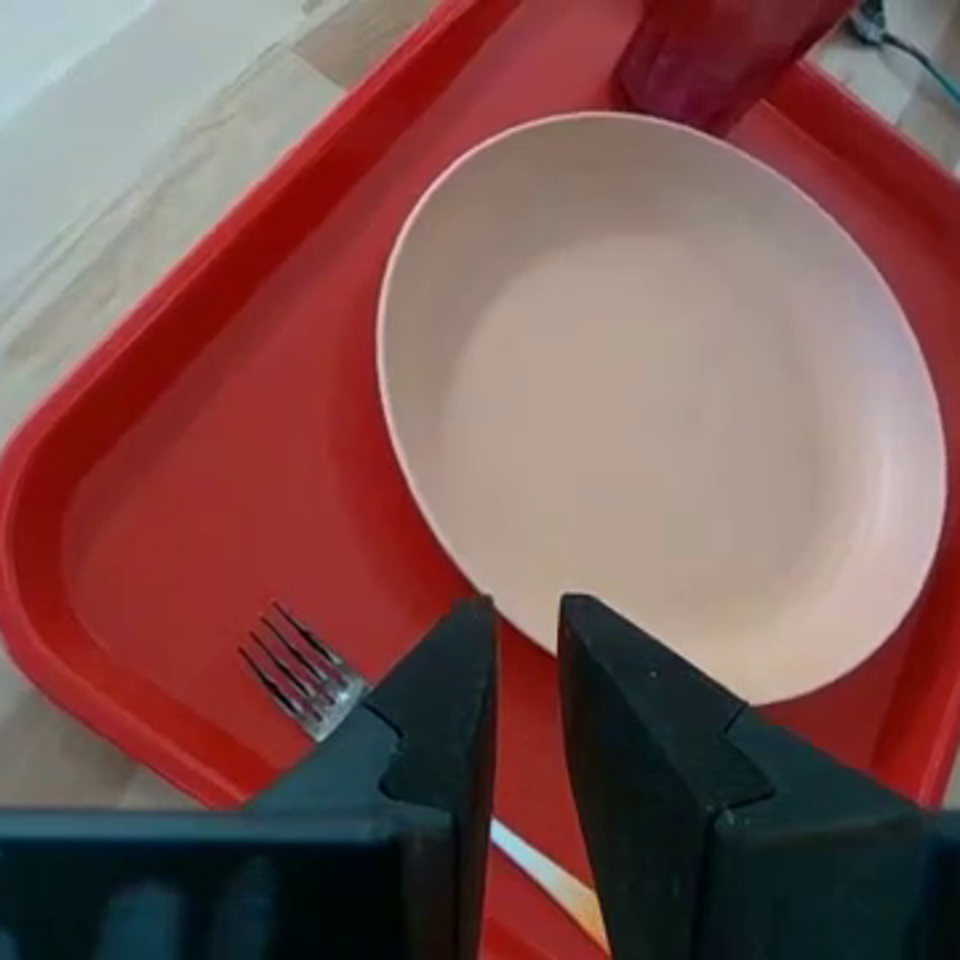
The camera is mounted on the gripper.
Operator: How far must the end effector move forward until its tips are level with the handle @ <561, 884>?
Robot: About 140 mm.
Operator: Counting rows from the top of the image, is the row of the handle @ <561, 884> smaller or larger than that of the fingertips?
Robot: Larger.
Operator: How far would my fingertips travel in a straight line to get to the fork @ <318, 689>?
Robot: About 204 mm.
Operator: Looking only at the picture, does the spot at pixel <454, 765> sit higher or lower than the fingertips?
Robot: Lower.
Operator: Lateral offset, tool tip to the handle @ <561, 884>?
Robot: Right 26 mm.
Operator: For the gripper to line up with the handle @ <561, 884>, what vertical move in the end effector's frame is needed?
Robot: Down 178 mm.
